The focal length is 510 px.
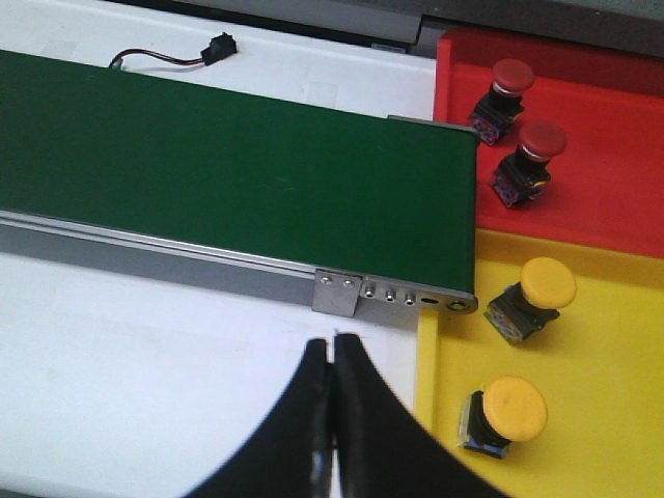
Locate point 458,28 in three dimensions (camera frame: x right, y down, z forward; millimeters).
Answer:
(136, -219, 541)

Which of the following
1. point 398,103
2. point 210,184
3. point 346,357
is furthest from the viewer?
point 398,103

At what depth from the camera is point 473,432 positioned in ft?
1.114

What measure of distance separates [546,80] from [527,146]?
0.643 feet

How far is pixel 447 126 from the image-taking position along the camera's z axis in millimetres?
426

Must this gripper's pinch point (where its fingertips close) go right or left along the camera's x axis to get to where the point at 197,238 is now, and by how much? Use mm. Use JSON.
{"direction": "left", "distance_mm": 95}

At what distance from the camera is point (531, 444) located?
14.39 inches

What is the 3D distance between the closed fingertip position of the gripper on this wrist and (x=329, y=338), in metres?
0.288

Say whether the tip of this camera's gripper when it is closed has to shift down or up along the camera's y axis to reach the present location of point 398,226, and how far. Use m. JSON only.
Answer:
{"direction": "up", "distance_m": 0.040}

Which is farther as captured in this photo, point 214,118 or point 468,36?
point 468,36

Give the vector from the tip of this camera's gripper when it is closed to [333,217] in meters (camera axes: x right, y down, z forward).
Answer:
(0.000, -0.046, 0.257)

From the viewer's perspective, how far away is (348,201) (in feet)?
1.252

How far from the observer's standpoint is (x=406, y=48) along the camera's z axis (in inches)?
22.91

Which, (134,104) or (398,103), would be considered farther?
(398,103)

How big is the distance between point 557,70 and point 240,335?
43.7 cm

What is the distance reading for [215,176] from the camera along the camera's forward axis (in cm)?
38.5

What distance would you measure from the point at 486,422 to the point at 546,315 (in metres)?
0.096

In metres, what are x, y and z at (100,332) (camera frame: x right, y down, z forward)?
(-0.173, 0.072, 0.390)

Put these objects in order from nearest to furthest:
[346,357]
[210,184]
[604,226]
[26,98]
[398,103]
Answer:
[346,357] < [210,184] < [26,98] < [604,226] < [398,103]

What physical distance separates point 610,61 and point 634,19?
0.056 meters

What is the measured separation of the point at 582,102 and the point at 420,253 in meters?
0.320

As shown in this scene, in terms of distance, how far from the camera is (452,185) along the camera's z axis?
0.396 m

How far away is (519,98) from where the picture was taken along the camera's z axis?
0.465 meters

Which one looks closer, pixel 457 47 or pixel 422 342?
pixel 422 342

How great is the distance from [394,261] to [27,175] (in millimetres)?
272

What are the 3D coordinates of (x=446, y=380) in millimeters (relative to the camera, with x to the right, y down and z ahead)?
(89, 108, 387)

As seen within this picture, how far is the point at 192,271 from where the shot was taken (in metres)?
0.422
